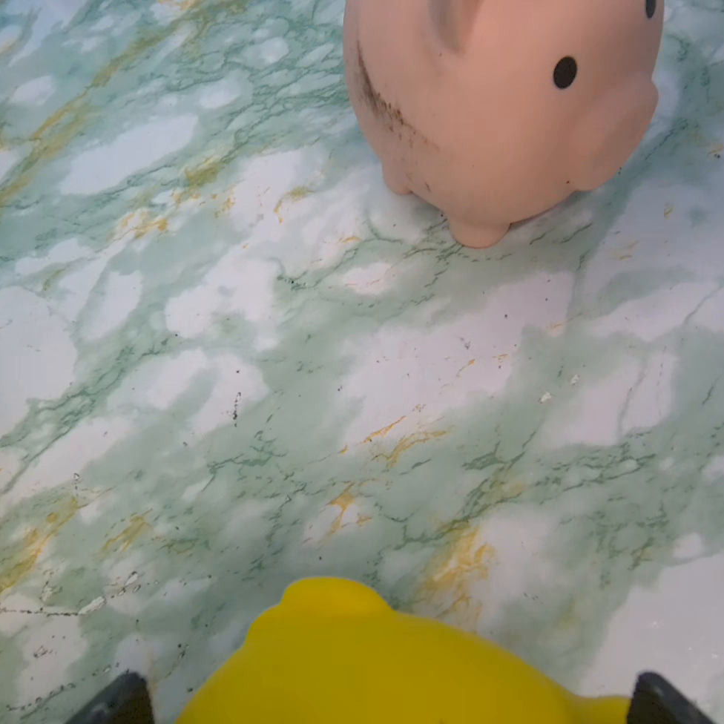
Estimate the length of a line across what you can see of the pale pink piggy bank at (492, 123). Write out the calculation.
Real size ≈ 10.4 cm
Edge pixels: (359, 123), (648, 123)
Size in pixels = 648 − 359 = 289 px
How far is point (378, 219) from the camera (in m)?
0.23
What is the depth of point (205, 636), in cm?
17.6
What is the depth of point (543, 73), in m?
0.15
